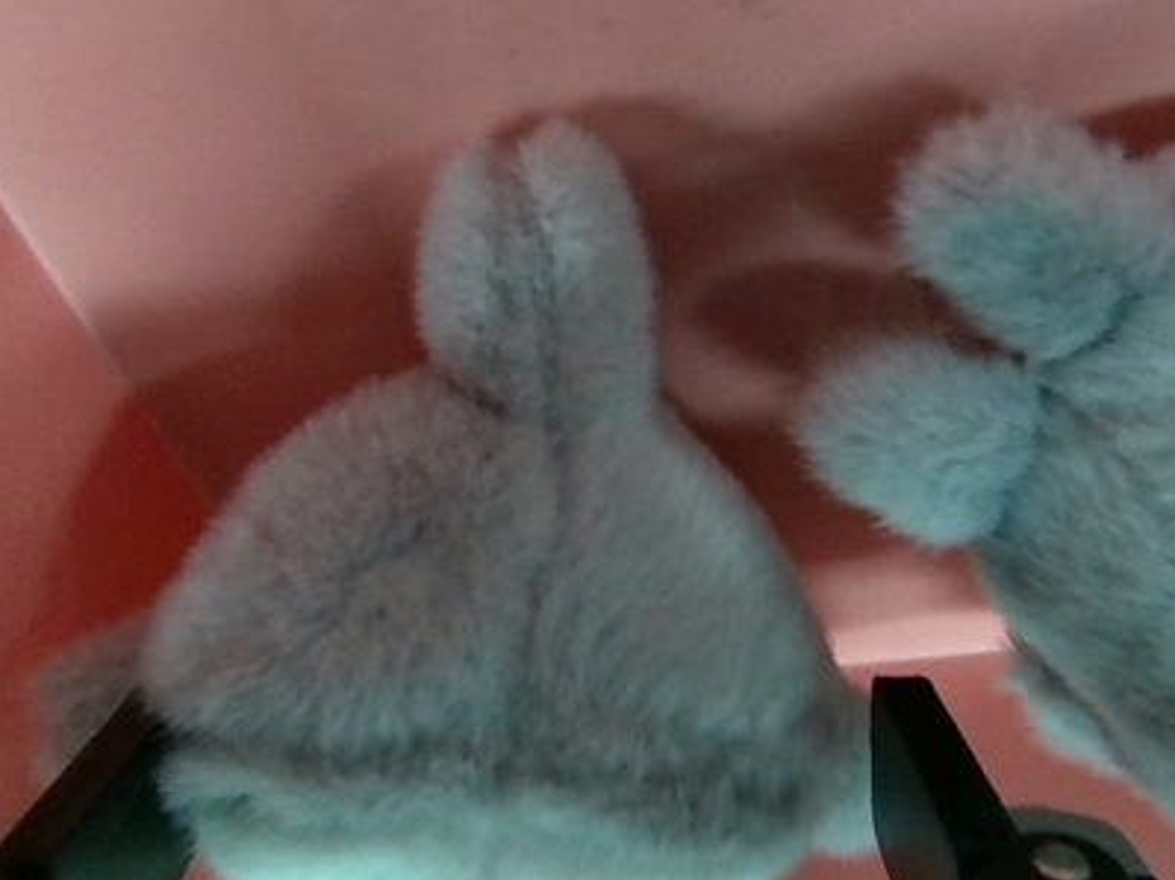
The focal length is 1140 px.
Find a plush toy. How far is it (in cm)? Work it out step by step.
Pixel: (490, 675)
Edge pixels: (177, 735), (731, 480)
Apparent size = sqrt((731 - 177)^2 + (735 - 480)^2) = 610 px
True size: about 7.1 cm
Depth = focal length * true size / apparent size = 1140 * 7.1 / 610 = 13.3 cm
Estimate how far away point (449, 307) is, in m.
0.141
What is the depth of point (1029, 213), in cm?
11.1
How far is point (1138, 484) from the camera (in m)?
0.110
